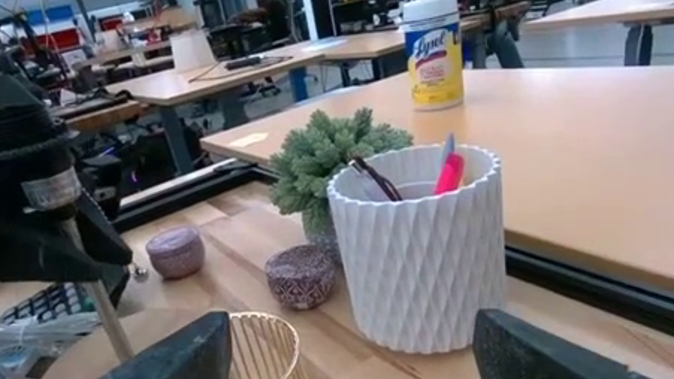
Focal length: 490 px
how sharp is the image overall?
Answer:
It's a bit soft and low-res, and the background is blurrier than the objects up close.
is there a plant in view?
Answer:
Yes, a green one.
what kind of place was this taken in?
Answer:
It looks like an indoor workshop or lab with several wooden-topped tables.
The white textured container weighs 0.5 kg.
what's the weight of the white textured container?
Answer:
The white textured container weighs 0.5 kg.
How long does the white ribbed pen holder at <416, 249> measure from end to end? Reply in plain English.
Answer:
Measured along its longest side, the white ribbed pen holder at <416, 249> is about 155 millimetres.
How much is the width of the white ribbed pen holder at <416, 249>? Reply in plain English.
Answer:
For the white ribbed pen holder at <416, 249>, the width is 110 millimetres.
